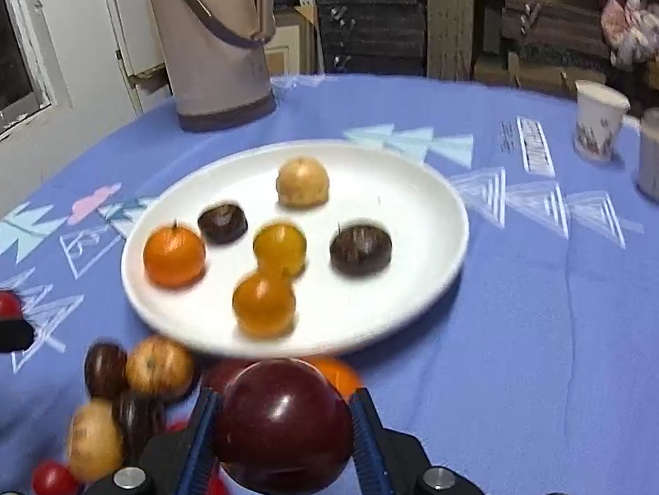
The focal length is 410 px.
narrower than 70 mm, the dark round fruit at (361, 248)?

yes

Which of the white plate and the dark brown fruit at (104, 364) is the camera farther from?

the white plate

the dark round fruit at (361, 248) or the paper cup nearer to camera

the dark round fruit

